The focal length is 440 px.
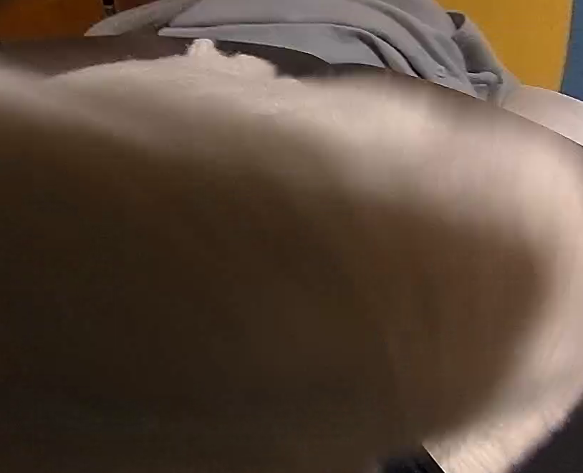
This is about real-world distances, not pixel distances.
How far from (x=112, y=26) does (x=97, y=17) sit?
0.512m

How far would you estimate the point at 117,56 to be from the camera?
553 millimetres

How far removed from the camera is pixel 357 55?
72.7 centimetres

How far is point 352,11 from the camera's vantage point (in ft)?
2.508

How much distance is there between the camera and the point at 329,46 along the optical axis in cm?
73.0

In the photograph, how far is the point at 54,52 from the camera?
2.072ft

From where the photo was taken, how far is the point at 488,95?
0.753 meters

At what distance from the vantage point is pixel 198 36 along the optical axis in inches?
31.40

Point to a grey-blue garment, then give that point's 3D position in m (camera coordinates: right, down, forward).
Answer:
(336, 18), at (0.102, -0.402, 0.755)

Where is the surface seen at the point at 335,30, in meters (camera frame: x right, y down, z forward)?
(0.094, -0.366, 0.736)

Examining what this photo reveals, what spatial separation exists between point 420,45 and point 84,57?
0.564 meters

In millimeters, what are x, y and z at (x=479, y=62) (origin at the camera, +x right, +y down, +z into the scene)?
(380, -344, 775)

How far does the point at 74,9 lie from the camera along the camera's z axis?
3.650ft
